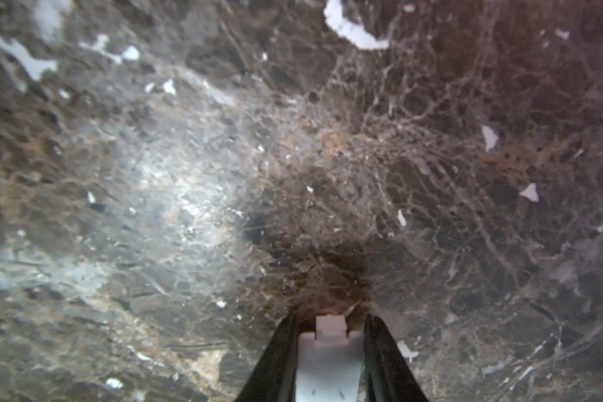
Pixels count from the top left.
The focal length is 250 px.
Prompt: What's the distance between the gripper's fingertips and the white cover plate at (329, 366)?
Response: 12 millimetres in a straight line.

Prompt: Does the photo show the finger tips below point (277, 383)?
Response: No.

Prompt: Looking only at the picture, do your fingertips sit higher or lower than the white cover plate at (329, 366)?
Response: In the picture, the fingertips appear higher than the white cover plate at (329, 366).

